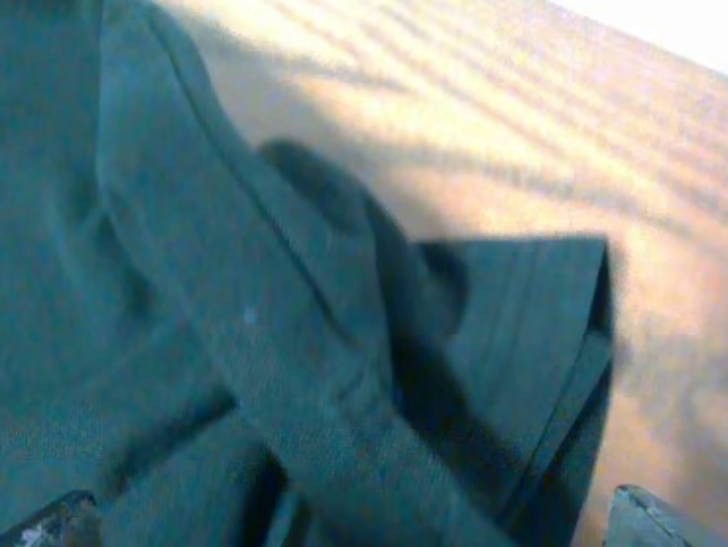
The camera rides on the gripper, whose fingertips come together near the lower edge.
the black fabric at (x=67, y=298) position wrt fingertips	77 millimeters to the left; 1 millimeter up; 88 millimeters forward
